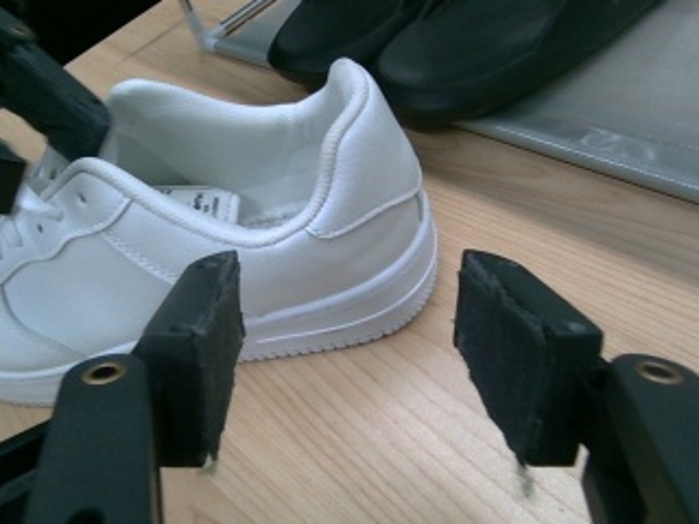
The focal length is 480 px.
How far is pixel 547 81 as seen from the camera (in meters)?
0.281

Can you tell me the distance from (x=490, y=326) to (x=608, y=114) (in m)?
0.216

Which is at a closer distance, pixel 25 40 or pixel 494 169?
pixel 25 40

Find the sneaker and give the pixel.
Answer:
(287, 219)

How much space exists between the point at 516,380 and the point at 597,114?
225 mm

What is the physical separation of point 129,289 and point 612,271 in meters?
0.198

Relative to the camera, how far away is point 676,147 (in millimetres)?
234

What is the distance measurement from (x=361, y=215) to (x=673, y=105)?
189 mm

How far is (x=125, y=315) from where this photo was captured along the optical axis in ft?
0.609

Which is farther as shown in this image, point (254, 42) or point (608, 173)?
point (254, 42)

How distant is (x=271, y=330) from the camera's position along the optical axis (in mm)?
195

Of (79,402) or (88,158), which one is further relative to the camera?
(88,158)

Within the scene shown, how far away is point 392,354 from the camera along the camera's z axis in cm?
20.4

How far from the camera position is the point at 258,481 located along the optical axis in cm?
18.2

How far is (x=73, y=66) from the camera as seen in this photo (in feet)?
1.505

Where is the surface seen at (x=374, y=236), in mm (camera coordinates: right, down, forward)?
(9, -9, 178)

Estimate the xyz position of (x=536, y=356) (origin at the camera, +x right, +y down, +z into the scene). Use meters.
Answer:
(0.029, 0.015, 0.076)

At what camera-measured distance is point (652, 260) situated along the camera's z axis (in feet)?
0.680
